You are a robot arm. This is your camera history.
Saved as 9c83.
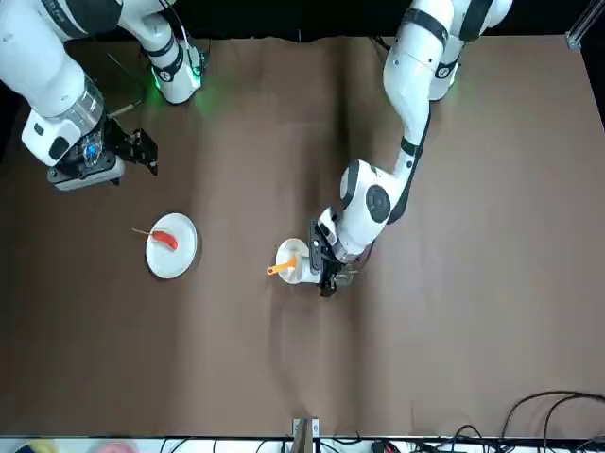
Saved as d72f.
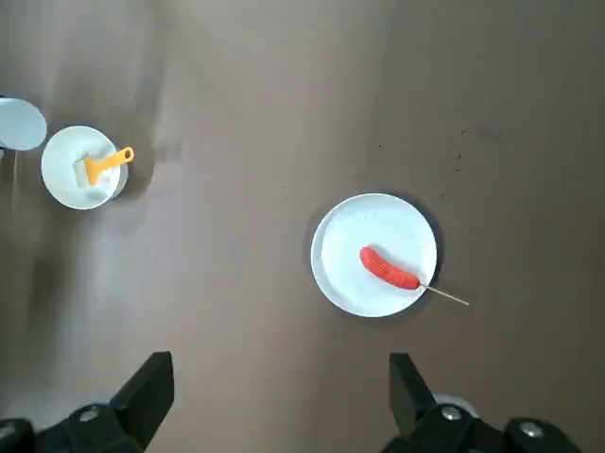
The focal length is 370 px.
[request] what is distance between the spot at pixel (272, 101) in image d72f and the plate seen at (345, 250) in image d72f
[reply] 25 cm.
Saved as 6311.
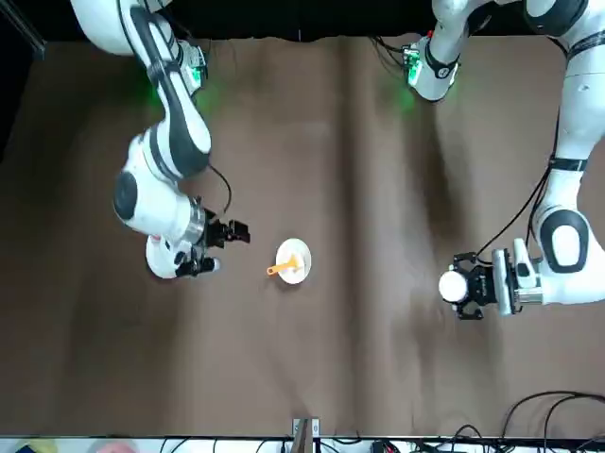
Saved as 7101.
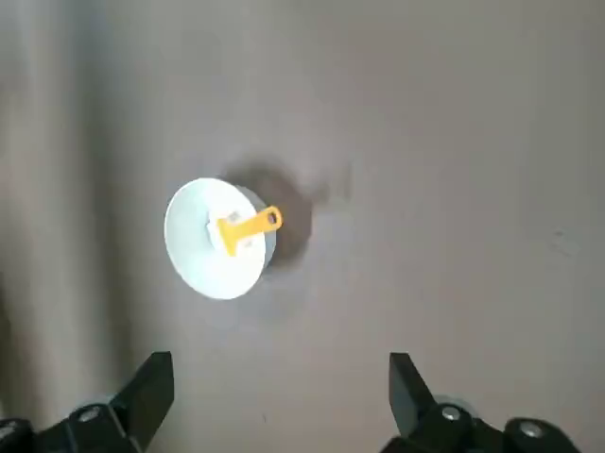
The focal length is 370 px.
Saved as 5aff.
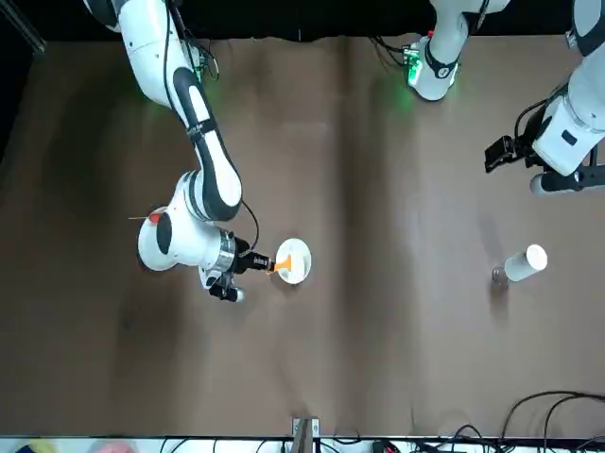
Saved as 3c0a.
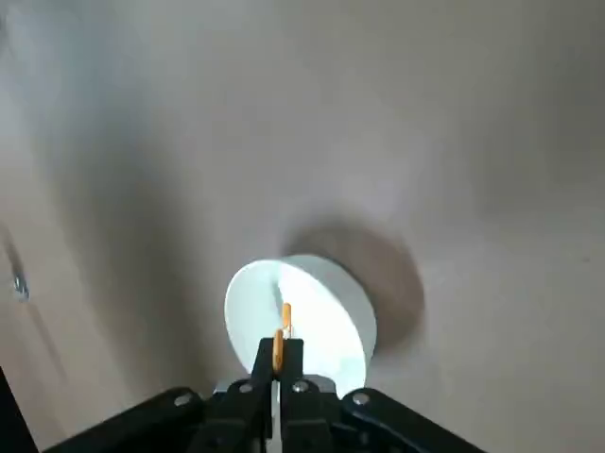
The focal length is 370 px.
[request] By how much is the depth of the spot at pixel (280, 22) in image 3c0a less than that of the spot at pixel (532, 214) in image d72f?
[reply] 30 cm.
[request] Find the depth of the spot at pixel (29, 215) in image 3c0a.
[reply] 57 cm.
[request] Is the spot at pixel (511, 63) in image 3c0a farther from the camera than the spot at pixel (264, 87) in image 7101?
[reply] No.
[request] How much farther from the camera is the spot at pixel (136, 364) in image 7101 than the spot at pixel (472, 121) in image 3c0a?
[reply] 31 cm.
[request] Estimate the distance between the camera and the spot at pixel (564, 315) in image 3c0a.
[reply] 19 cm.
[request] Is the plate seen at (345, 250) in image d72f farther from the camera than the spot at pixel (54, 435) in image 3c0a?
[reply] No.
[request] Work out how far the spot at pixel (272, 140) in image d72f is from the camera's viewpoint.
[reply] 55 cm.
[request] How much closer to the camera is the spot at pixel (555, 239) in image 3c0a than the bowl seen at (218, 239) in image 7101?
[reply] 20 cm.
